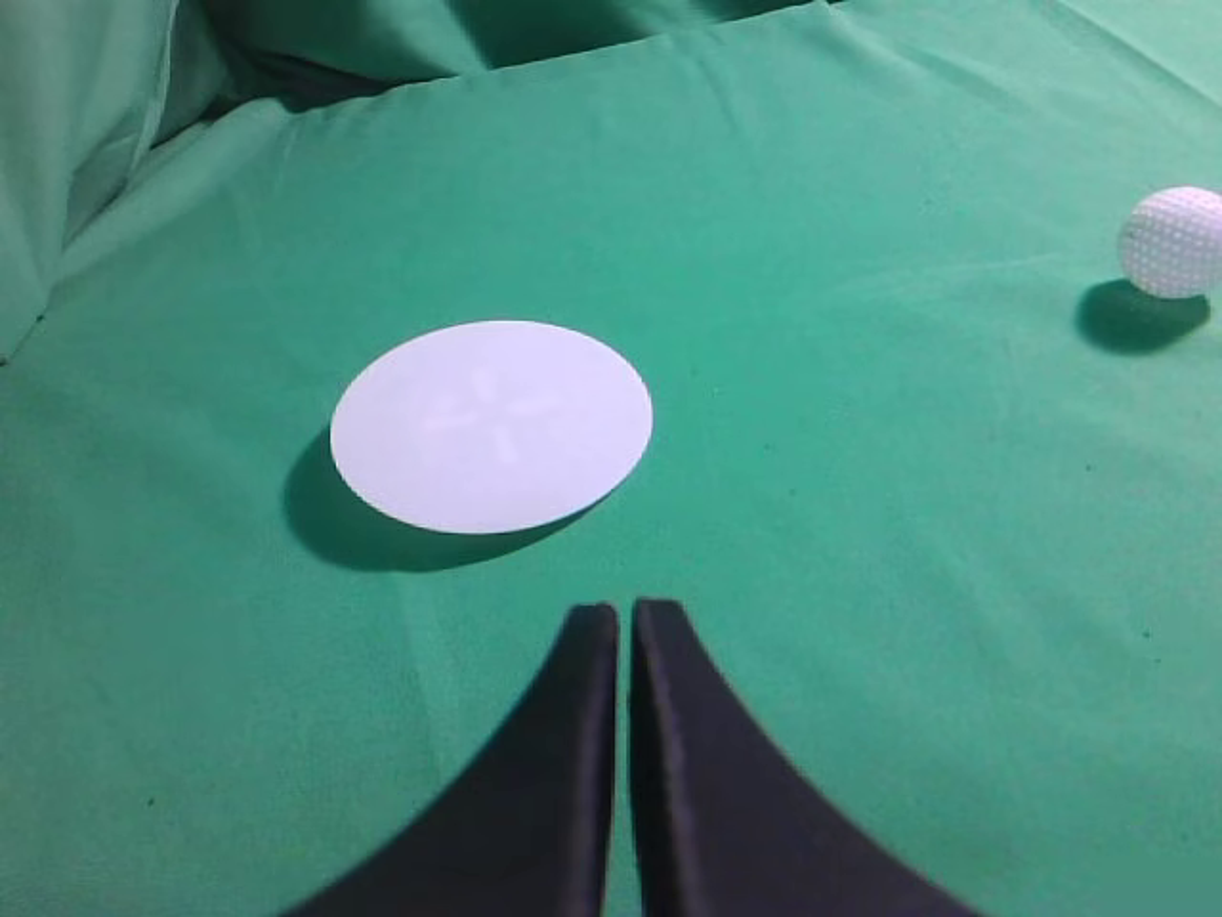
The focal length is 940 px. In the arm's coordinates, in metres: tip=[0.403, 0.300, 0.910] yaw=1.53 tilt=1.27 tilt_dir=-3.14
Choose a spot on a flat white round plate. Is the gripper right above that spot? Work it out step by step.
Flat white round plate: at (489, 425)
Where the gripper would land: below the picture
Gap right in the picture ~ -0.065 m
Gap up in the picture ~ 0.196 m
Picture right, in the arm's axes = (cos(yaw), sin(yaw)) = (cos(1.53), sin(1.53)) = (0.041, 0.999)
Picture up, in the arm's axes = (-sin(yaw), cos(yaw)) = (-0.999, 0.041)
Move = gap right * picture right + gap up * picture up = -0.065 * (0.041, 0.999) + 0.196 * (-0.999, 0.041) = (-0.198, -0.057) m
New position = tip + move = (0.403, 0.300) + (-0.198, -0.057) = (0.205, 0.243) m
Length of the move = sqrt((-0.198)**2 + (-0.057)**2) = 0.206 m
Lined up (within 0.02 m)? 0.206 >= 0.02, so no
